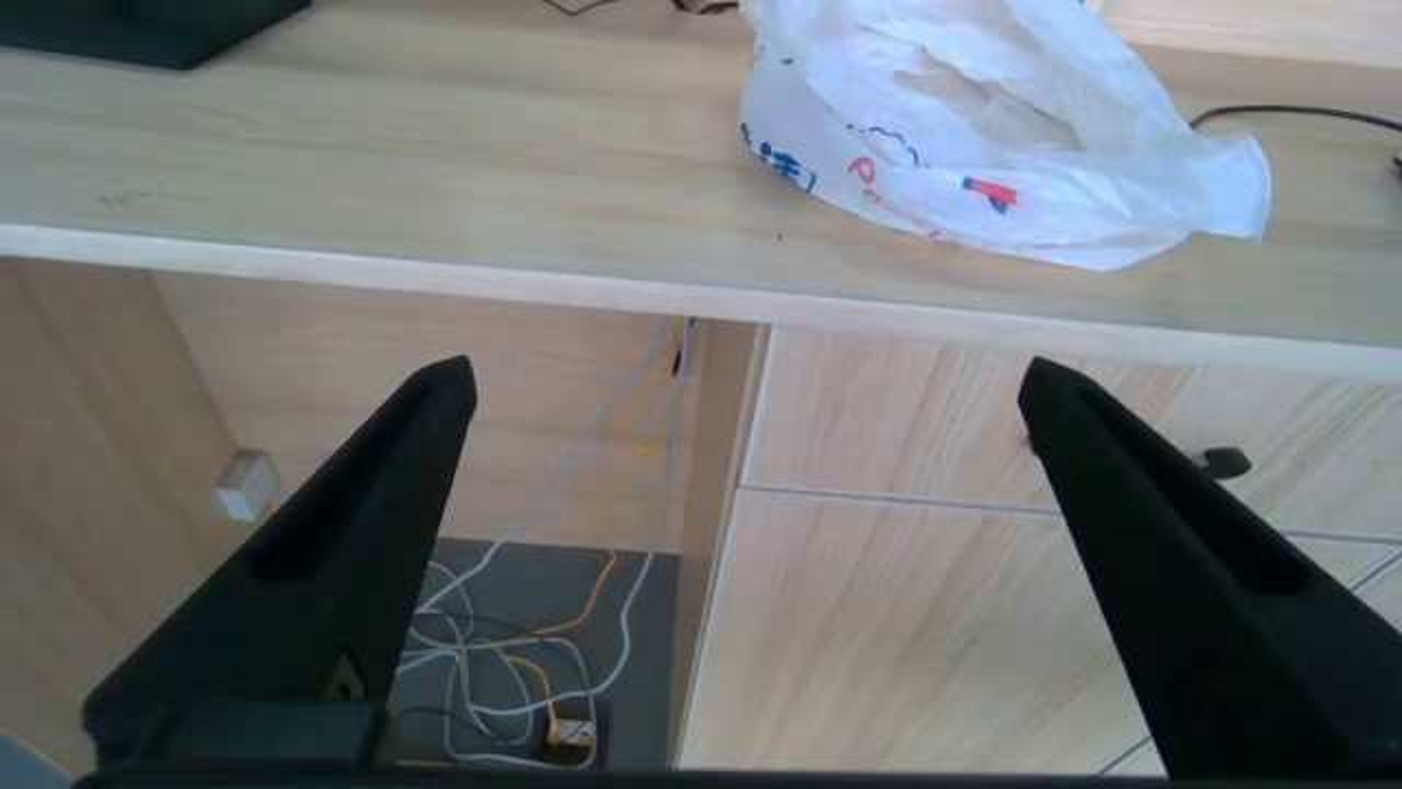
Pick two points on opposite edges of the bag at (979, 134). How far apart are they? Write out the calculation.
Actual size ≈ 22.2 cm
Endpoints: (745, 134), (1197, 134)
Size in pixels = 1197 − 745 = 452 px
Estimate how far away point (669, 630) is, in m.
1.18
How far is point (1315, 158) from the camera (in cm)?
52.3
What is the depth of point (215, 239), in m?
0.34
